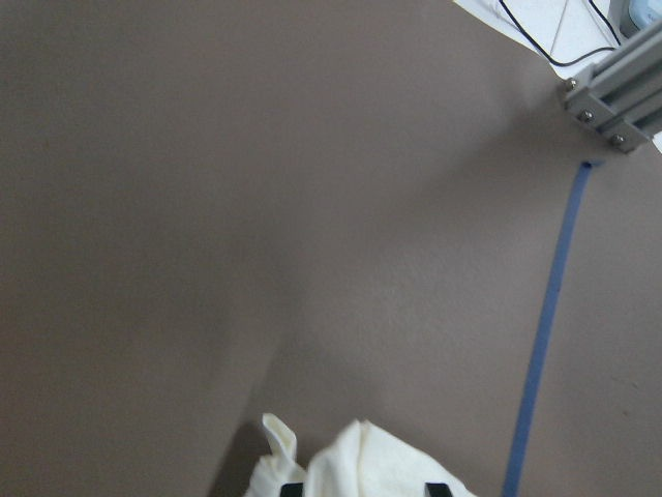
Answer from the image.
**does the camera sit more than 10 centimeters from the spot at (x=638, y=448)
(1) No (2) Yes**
2

